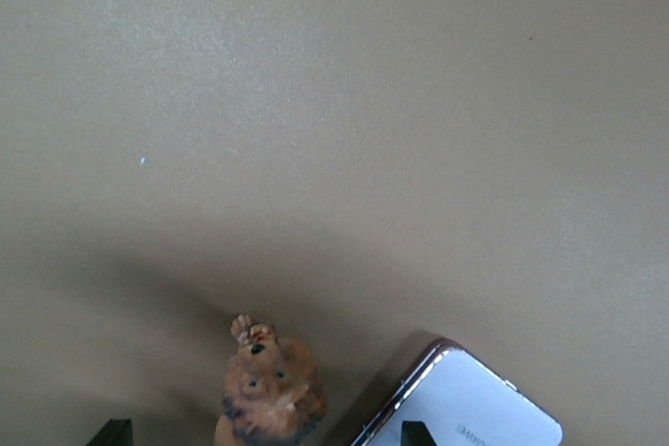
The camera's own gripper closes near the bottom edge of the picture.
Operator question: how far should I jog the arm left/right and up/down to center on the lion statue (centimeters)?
0.1 cm left, 1.3 cm up
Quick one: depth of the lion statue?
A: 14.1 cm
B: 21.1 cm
A
